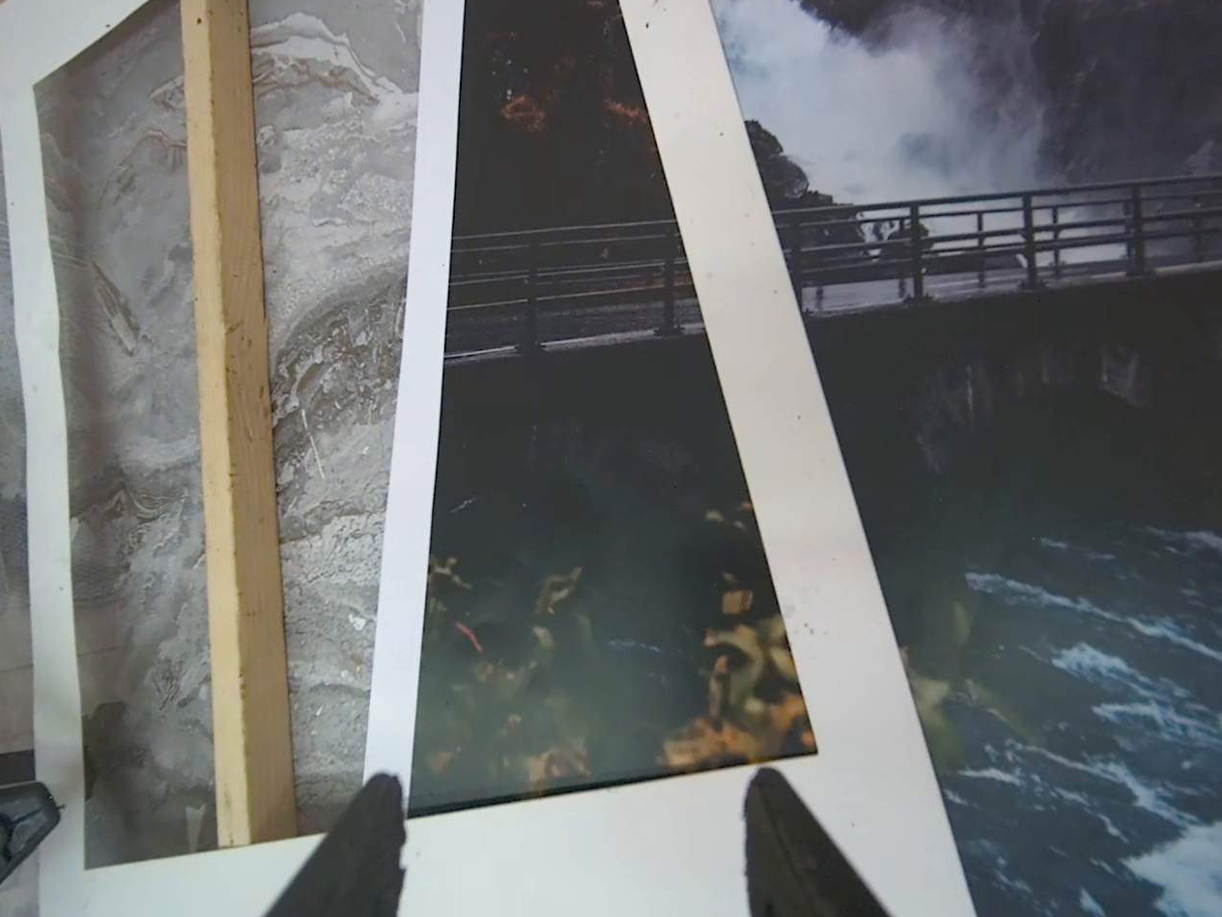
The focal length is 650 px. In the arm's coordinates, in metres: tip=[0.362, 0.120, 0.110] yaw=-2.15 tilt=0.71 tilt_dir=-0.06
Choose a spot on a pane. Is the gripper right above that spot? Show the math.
Pane: pixel (607, 656)
Going straight down, the gripper lands at: (693, 677)
Error right in the picture ≈ -0.025 m
Error up in the picture ≈ 0.004 m
Picture right, in the arm's axes = (cos(yaw), sin(yaw)) = (cos(-2.15), sin(-2.15)) = (-0.547, -0.837)
Picture up, in the arm's axes = (-sin(yaw), cos(yaw)) = (0.837, -0.547)
Move = error right × picture right + error up × picture up = -0.025 × (-0.547, -0.837) + 0.004 × (0.837, -0.547) = (0.017, 0.019) m
New position = tip + move = (0.362, 0.120) + (0.017, 0.019) = (0.379, 0.139) m
Length of the move = √(0.017² + 0.019²) = 0.025 m
Lined up (within 0.02 m)? 0.025 ≥ 0.02, so no
